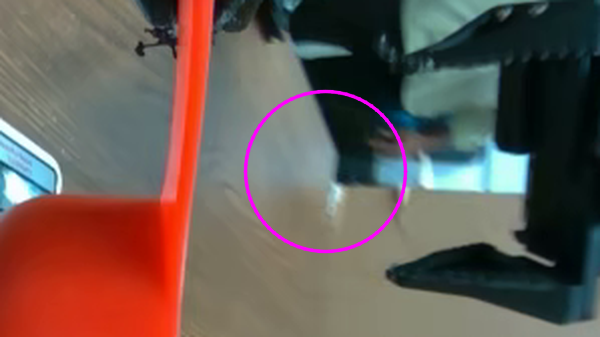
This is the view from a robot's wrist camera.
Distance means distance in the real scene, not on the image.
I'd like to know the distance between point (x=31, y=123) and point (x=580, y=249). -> Around 275 mm.
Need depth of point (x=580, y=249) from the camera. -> Around 309 mm.
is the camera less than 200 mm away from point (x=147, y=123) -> No.
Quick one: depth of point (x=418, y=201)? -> Around 1091 mm.
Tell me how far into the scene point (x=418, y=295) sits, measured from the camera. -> Around 1001 mm.
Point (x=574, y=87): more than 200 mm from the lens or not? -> Yes.
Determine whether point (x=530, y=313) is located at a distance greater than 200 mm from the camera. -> Yes.
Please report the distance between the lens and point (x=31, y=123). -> Around 337 mm.
